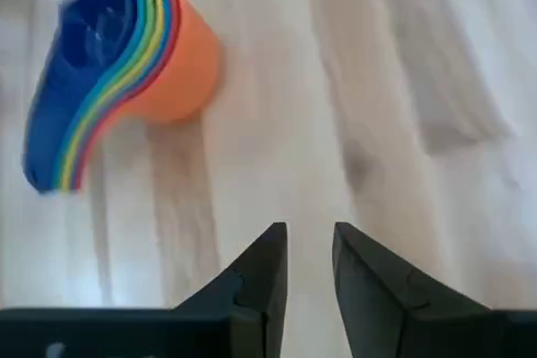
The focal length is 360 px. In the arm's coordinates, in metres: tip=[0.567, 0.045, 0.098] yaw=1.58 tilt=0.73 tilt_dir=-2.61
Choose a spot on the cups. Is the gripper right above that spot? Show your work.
Cups: pixel (120, 71)
Where the gripper would land: (368, 253)
Error right in the picture ≈ -0.111 m
Error up in the picture ≈ 0.094 m
Picture right, in the arm's axes = (cos(yaw), sin(yaw)) = (cos(1.58), sin(1.58)) = (-0.009, 1.000)
Picture up, in the arm's axes = (-sin(yaw), cos(yaw)) = (-1.000, -0.009)
Move = error right × picture right + error up × picture up = -0.111 × (-0.009, 1.000) + 0.094 × (-1.000, -0.009) = (-0.093, -0.112) m
Target = tip + move = (0.567, 0.045) + (-0.093, -0.112) = (0.474, -0.067) m
Distance to move = √((-0.093)² + (-0.112)²) = 0.146 m
Lined up (within 0.02 m)? 0.146 ≥ 0.02, so no
